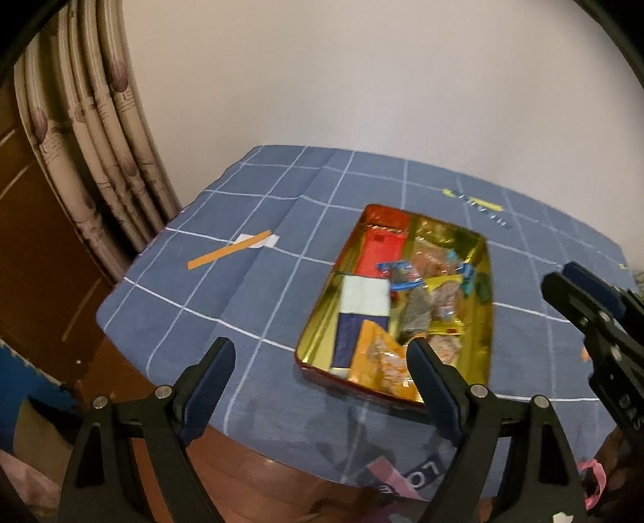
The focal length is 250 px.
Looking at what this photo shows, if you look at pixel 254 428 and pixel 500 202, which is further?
pixel 500 202

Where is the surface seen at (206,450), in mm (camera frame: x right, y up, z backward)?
(-373, -578, -594)

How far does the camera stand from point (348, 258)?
0.29m

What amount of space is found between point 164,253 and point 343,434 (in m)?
0.38

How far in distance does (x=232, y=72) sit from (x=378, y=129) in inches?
16.15

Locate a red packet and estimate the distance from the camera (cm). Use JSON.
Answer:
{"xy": [382, 252], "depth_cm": 31.5}

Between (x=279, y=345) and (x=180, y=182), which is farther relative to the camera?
(x=180, y=182)

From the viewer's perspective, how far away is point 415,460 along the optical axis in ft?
0.55

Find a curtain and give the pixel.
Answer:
(101, 141)

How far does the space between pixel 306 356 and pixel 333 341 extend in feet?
0.11

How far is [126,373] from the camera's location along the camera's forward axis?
71.8 cm

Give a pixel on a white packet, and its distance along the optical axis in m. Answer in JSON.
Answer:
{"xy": [364, 296], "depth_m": 0.263}

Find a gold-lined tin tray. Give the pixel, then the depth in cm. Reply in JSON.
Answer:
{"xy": [318, 322], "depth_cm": 24.8}

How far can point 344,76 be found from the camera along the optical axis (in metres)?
0.41

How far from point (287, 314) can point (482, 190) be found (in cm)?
48.5

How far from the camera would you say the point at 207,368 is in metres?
0.08

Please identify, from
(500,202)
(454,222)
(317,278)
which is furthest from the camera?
(500,202)

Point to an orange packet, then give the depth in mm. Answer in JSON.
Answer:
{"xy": [380, 358], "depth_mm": 199}

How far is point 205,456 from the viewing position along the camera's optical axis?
1.901 feet

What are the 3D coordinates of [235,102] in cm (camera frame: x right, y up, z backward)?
(-23.2, 46.5, -52.6)

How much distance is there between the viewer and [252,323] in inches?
10.74

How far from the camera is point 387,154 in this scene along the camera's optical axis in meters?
0.53

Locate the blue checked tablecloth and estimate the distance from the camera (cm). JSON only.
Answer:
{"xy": [193, 290], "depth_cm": 30.8}
